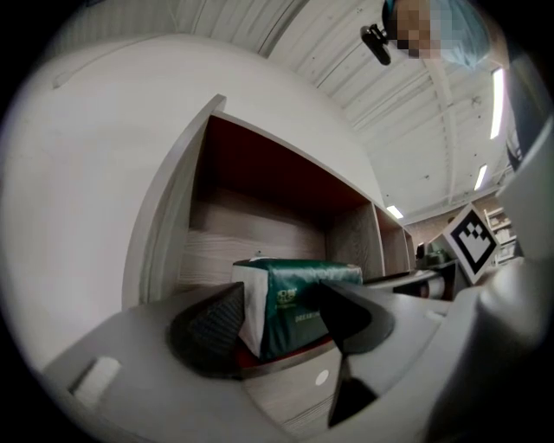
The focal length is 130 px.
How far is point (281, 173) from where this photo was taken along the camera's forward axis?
7.21 inches

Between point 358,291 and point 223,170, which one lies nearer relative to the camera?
point 358,291

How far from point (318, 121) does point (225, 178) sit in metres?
0.67

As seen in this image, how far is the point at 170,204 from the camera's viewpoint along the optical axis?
82 mm

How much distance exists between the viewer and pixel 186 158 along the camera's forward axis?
8.9 centimetres

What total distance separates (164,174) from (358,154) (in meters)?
1.06

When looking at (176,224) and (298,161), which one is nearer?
(176,224)

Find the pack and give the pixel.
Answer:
(303, 294)

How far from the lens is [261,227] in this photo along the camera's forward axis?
0.24 m

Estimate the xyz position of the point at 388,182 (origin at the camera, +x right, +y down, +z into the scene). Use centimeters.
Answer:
(234.0, -78.3, 224.2)

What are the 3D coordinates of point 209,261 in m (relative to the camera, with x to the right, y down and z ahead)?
(-0.106, 0.064, 0.180)

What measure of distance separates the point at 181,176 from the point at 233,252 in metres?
0.14

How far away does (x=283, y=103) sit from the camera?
457 mm

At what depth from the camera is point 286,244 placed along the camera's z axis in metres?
0.26

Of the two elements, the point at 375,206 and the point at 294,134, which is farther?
the point at 294,134

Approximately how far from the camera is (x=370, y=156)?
1752 millimetres

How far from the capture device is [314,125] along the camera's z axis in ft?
1.75

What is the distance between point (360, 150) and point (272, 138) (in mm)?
1070
